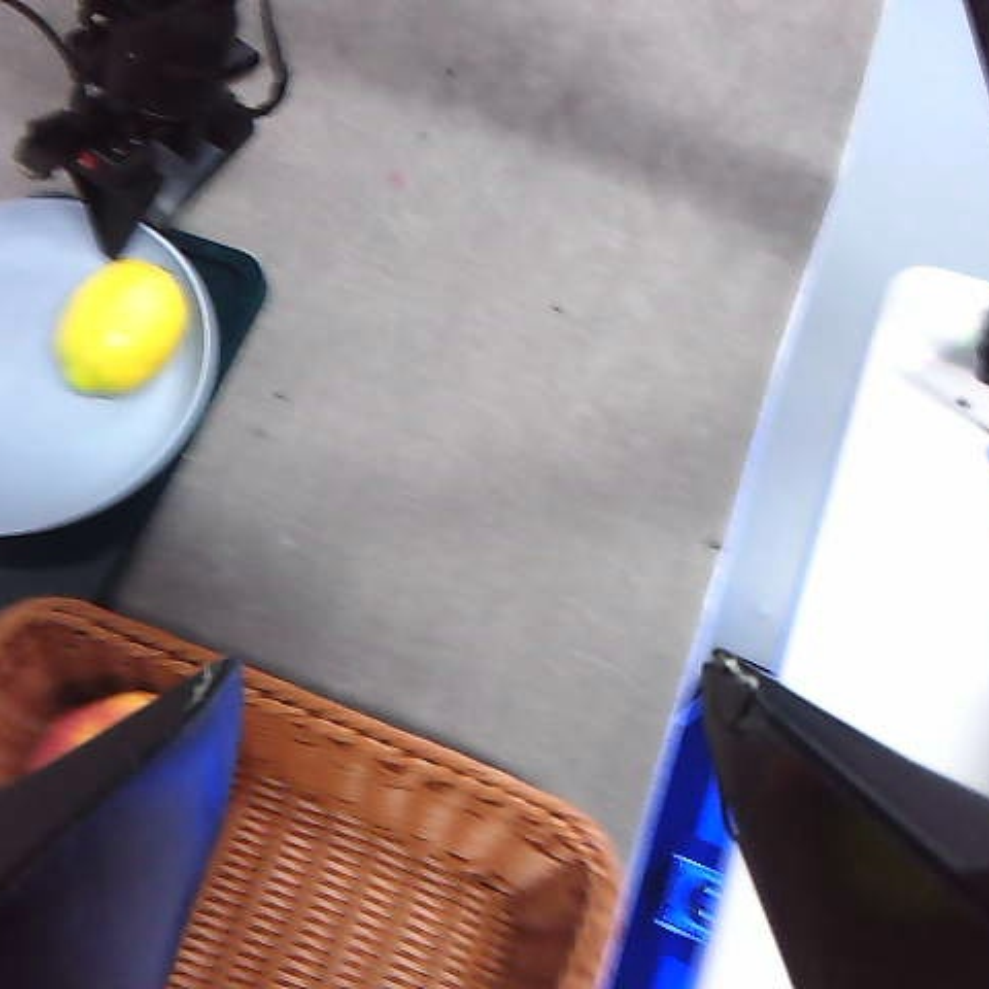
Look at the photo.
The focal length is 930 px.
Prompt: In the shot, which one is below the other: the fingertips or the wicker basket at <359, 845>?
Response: the wicker basket at <359, 845>

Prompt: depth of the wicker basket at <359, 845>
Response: 3.2 inches

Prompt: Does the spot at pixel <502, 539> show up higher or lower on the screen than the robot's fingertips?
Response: higher

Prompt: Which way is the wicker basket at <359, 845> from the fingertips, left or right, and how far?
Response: 0.4 inches left

